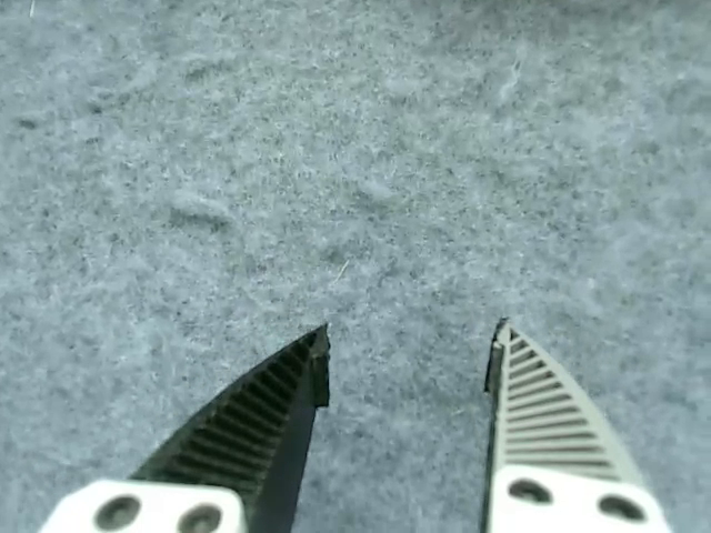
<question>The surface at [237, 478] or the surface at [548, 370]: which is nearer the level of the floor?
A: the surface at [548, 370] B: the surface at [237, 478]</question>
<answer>A: the surface at [548, 370]</answer>
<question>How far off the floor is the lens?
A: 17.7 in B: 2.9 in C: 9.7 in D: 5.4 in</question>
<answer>D: 5.4 in</answer>
